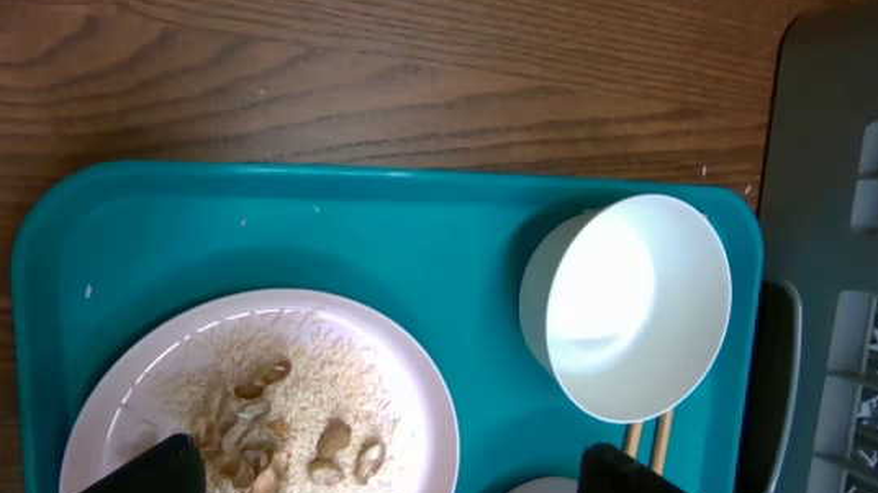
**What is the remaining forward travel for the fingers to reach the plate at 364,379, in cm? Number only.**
14.7

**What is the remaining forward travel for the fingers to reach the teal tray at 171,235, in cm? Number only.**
15.3

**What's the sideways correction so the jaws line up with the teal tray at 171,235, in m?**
left: 0.100

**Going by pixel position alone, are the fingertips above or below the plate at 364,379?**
below

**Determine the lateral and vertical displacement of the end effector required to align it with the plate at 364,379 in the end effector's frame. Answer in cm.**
left: 1.4, down: 9.3

